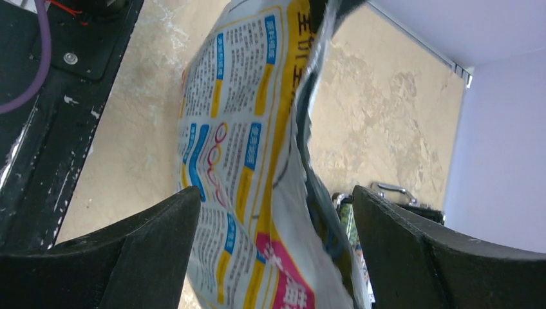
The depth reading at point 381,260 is 10.0 centimeters.
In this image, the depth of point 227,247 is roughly 21.9 centimeters.
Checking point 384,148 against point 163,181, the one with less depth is point 163,181.
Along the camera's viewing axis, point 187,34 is 39.1 centimeters out.
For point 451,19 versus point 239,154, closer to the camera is point 239,154.
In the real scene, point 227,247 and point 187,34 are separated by 31.2 centimeters, point to point.
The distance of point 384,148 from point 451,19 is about 32.3 centimeters.
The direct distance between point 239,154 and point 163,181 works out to 21.7 centimeters.
